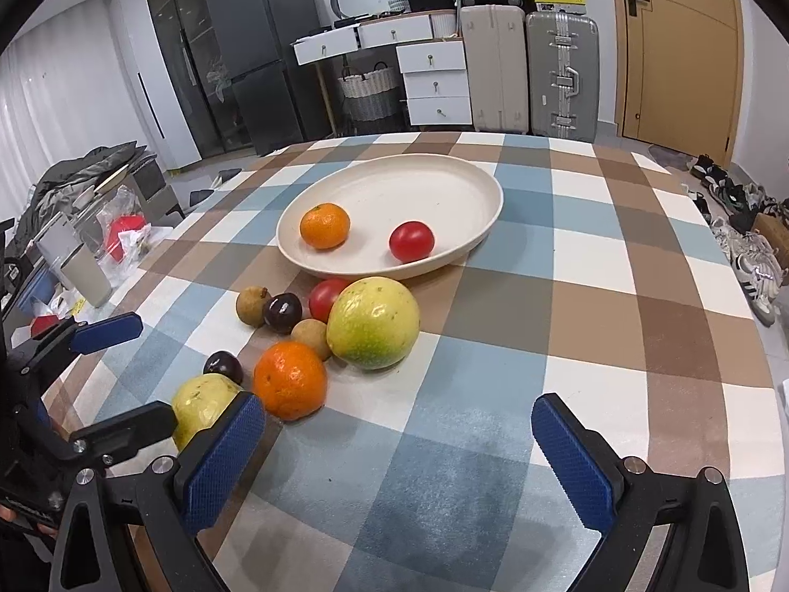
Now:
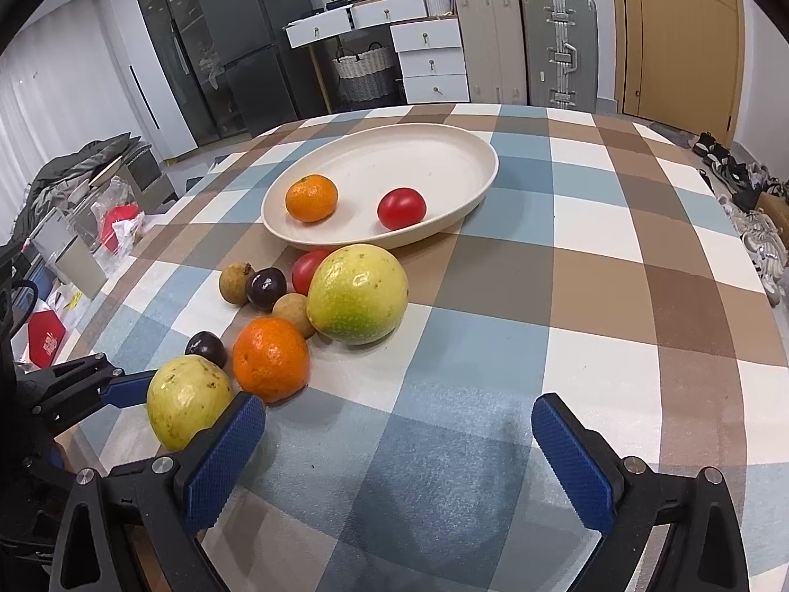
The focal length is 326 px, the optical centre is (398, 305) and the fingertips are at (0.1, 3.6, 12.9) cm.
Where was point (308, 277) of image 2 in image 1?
[326, 305]
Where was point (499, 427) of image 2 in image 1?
[501, 445]
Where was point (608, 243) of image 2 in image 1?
[603, 276]
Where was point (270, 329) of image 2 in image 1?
[292, 353]
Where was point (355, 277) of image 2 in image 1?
[374, 309]
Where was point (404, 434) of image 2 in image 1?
[415, 451]
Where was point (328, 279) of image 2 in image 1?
[348, 310]
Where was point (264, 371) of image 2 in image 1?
[287, 392]
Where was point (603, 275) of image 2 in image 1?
[598, 306]
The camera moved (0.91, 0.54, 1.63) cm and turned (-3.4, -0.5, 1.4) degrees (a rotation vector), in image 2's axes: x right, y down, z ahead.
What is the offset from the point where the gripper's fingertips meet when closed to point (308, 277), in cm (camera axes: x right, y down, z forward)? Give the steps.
In image 1: (326, 305)
Lens distortion: small
Corrected for the turn = (326, 305) rotated by (3.4, 0.5, -1.4) degrees = (329, 287)
Parallax in x = 329 − 308 = 21 px
Pixels from centre = 329 − 398 = -69 px
Depth = (focal length × move right − pixels from centre × move ahead) / parallax = (326 × 0.91 − (-69) × 1.63) / 21 = (296.66 − (-112.47)) / 21 = 409.13 / 21 = 19.5 cm
Right of the camera ≈ -5.6 cm
Down from the camera ≈ -1.8 cm
Offset = (right, down, depth) − fingertips = (-5.6, -1.8, 19.5) − (0.1, 3.6, 12.9) = (-5.7, -5.4, 6.6) cm
Between the fingers? no
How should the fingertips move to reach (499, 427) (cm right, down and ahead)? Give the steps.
In image 1: (501, 445)
Lens distortion: too large to triangulate
Depth ≈ 14.2 cm
Right of the camera ≈ 4.8 cm
Down from the camera ≈ 5.8 cm
Offset = (right, down, depth) − fingertips = (4.8, 5.8, 14.2) − (0.1, 3.6, 12.9) = (4.7, 2.2, 1.3) cm
Between the fingers? no
